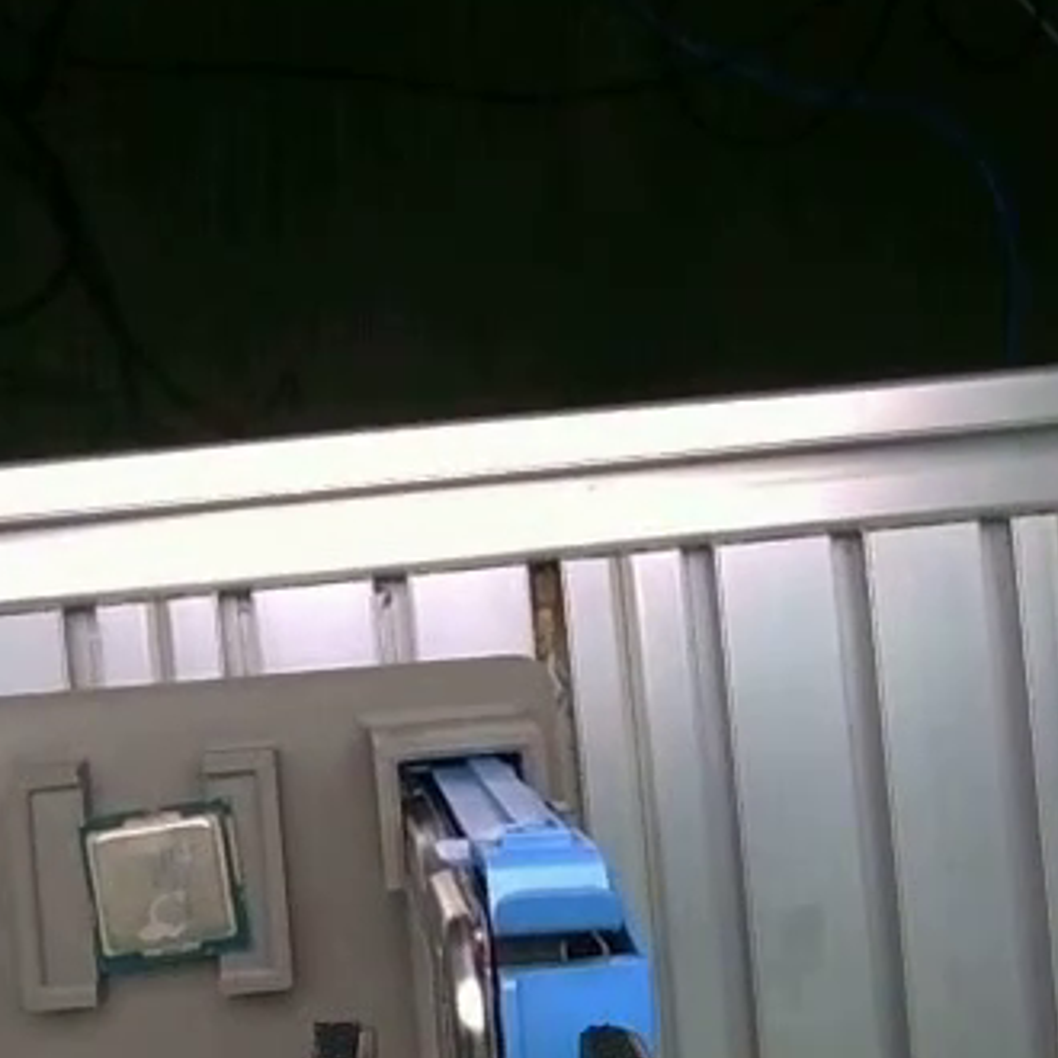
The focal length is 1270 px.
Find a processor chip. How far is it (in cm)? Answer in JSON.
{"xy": [165, 873], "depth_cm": 30.2}
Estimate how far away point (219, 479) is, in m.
0.32
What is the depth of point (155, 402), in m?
1.14
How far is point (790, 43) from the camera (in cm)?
115.9
